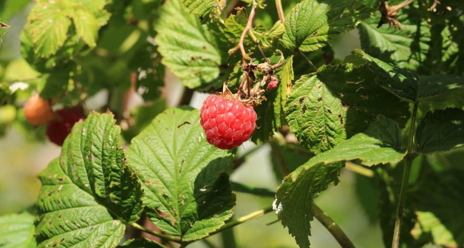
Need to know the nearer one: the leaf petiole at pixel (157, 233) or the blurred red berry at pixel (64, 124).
the leaf petiole
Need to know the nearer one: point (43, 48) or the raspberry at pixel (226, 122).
the raspberry at pixel (226, 122)
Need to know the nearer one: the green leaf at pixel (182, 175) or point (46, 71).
the green leaf at pixel (182, 175)
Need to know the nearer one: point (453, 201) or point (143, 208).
point (143, 208)
